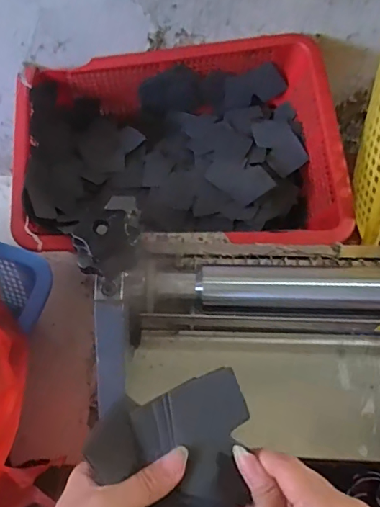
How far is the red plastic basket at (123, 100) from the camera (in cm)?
59.6
